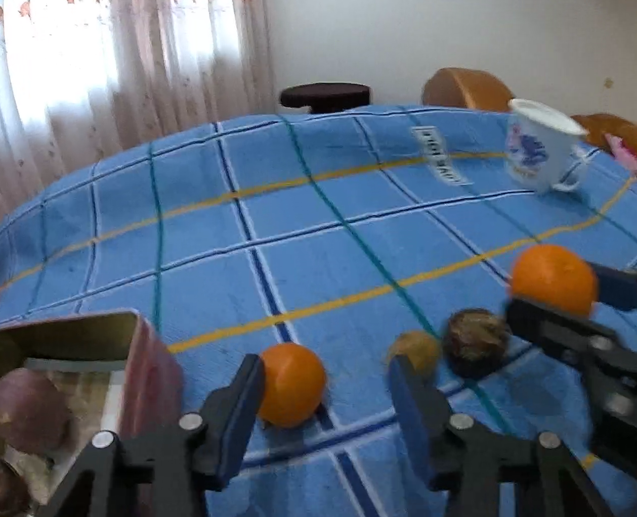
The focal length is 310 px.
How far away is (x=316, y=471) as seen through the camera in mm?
111

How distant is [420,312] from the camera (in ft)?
0.586

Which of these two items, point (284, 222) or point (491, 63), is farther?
point (491, 63)

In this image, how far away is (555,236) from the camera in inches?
9.11

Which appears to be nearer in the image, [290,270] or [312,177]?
[290,270]

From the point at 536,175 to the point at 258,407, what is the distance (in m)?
0.379

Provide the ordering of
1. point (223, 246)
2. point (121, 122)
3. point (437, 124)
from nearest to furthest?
point (223, 246)
point (437, 124)
point (121, 122)

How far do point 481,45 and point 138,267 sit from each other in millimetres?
2603

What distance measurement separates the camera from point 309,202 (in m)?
0.280

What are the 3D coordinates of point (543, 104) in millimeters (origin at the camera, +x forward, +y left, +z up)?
(1807, -1823, 1326)

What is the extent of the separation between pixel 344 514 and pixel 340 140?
32.3cm

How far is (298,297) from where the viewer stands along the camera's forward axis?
0.193 meters

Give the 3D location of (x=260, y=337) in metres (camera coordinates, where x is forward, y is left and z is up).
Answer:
(0.171, 0.034, -0.045)

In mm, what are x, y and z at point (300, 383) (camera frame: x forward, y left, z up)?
(122, 8, -52)

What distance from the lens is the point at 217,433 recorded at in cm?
6.9

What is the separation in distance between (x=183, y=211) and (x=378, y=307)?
209 millimetres

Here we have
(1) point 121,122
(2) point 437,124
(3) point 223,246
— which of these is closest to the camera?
(3) point 223,246

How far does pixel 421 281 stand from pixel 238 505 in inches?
6.71

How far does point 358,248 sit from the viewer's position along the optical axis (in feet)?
0.748

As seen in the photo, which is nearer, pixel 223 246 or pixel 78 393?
pixel 78 393

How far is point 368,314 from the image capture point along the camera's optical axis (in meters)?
0.180

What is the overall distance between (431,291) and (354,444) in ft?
0.362

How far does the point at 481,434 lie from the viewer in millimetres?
63
